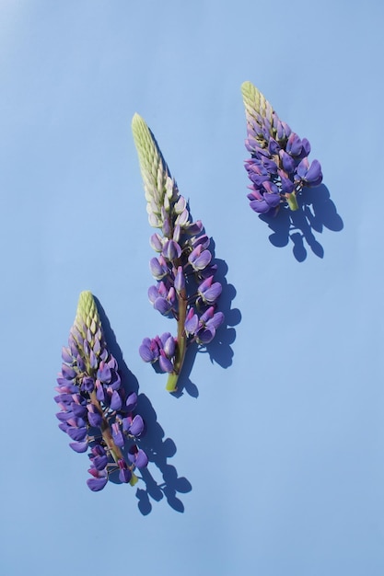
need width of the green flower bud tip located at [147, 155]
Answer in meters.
Something like 0.013 meters.
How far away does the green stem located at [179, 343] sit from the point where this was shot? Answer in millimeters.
That's 516 millimeters.
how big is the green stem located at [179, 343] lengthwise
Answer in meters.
0.062 meters end to end.
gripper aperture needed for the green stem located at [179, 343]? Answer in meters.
About 0.006 meters, judging by the image.
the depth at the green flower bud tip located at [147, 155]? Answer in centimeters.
The camera is 51.0 centimeters from the green flower bud tip located at [147, 155].
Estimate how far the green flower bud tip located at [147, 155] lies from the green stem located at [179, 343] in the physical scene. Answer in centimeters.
Close to 11.7 centimeters.
